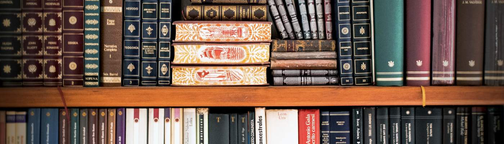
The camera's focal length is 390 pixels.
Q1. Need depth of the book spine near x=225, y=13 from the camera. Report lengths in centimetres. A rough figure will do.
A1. Approx. 90 cm

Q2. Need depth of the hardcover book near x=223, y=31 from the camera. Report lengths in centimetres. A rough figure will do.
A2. Approx. 89 cm

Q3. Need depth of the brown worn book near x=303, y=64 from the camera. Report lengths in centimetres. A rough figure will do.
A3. Approx. 91 cm

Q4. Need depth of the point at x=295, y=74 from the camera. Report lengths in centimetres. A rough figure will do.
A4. Approx. 92 cm

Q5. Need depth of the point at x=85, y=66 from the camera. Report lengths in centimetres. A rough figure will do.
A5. Approx. 87 cm

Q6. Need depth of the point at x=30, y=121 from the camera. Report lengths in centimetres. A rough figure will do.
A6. Approx. 88 cm

